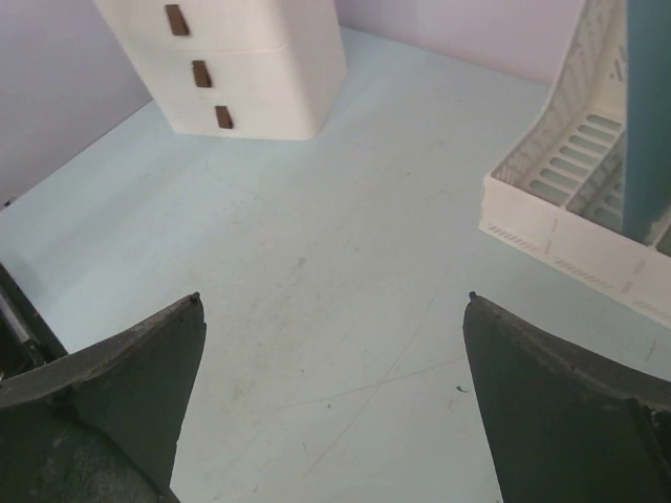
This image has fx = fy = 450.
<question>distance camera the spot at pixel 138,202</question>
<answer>68.4 cm</answer>
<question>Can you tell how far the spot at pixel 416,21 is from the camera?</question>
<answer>73.5 cm</answer>
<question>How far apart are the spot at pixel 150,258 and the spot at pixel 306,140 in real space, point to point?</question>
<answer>28.2 cm</answer>
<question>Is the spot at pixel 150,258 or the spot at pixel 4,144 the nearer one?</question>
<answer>the spot at pixel 150,258</answer>
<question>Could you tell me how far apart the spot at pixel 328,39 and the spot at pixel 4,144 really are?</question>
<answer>58.3 cm</answer>
